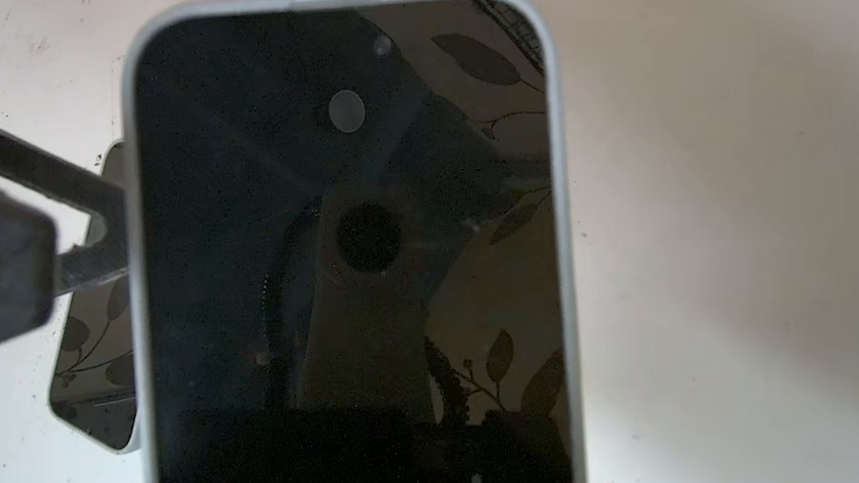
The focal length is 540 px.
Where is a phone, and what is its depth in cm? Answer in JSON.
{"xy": [356, 313], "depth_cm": 9.2}
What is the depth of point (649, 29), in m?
0.199
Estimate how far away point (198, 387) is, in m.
0.090
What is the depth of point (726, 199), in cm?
18.0
